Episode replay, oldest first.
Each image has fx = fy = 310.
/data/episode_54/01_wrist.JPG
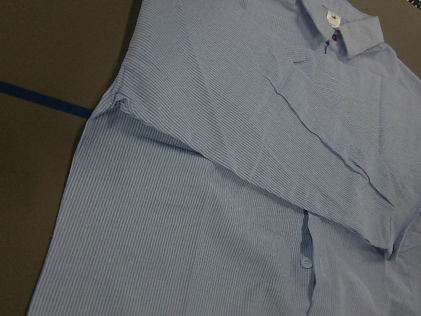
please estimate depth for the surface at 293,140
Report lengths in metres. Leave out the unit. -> 0.377
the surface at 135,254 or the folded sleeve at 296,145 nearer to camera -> surface at 135,254
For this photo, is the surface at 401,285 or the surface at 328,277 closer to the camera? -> surface at 328,277
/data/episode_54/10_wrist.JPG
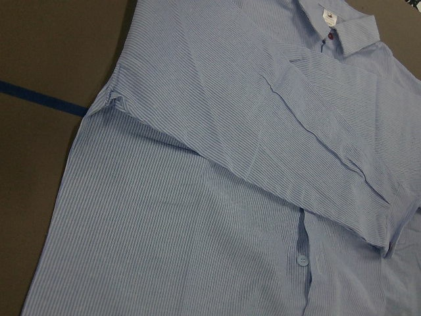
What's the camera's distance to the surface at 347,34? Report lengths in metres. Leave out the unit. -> 0.458
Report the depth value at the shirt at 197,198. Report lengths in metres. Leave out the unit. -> 0.307
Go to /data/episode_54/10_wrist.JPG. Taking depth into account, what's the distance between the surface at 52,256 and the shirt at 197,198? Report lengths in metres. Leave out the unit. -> 0.136
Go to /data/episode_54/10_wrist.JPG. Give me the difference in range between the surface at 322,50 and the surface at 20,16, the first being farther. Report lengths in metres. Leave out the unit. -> 0.166
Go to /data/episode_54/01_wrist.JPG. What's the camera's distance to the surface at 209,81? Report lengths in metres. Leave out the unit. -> 0.339
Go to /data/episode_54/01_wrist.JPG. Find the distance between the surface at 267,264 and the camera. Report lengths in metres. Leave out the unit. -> 0.320
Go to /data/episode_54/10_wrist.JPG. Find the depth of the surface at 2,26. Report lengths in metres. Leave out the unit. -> 0.266
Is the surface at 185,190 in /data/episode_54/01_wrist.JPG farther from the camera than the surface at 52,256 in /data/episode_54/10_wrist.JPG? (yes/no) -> yes
